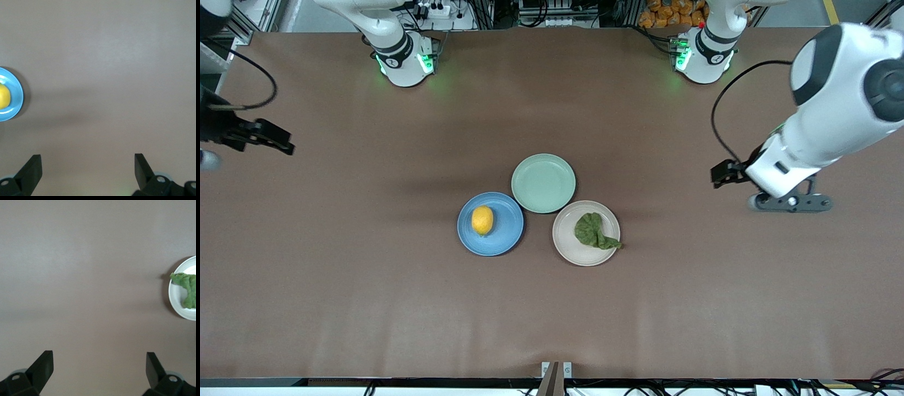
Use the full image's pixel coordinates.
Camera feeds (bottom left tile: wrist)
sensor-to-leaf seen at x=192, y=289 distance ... 48 centimetres.
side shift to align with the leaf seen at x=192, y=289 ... 26 centimetres right.
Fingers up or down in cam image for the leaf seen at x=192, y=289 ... Up.
